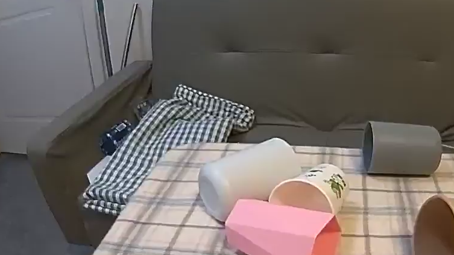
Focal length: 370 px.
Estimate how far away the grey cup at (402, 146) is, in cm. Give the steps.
Actual size ≈ 6.9 cm
Endpoints: (401, 174), (403, 123)
Size in pixels = √((403 - 401)² + (174 - 123)²) = 51 px
Distance from the camera = focal length × actual size / size in pixels = 370 × 6.9 / 51 = 50.1 cm
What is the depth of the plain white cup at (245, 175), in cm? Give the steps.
Actual size ≈ 11.7 cm
Endpoints: (201, 199), (293, 151)
Size in pixels = √((293 - 201)² + (199 - 151)²) = 104 px
Distance from the camera = focal length × actual size / size in pixels = 370 × 11.7 / 104 = 41.6 cm
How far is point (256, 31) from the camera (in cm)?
108.5
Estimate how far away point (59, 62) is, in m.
1.422
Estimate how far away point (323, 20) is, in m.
1.031
